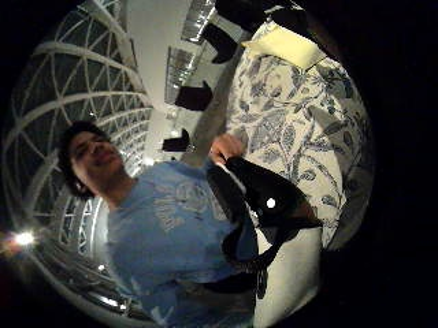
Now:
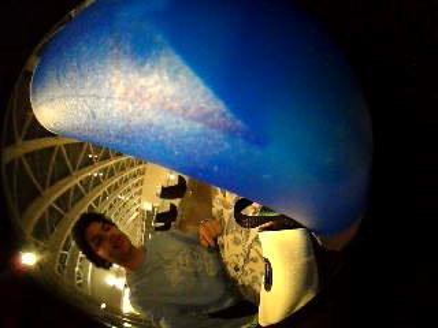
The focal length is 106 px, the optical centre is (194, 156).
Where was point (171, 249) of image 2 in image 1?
[170, 180]
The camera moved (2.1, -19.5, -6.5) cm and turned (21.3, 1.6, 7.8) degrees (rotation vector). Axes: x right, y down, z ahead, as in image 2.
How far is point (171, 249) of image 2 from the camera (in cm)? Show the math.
Match in image 1: (170, 180)
Lens distortion: too large to triangulate
Depth by eye ≈ 37.5 cm
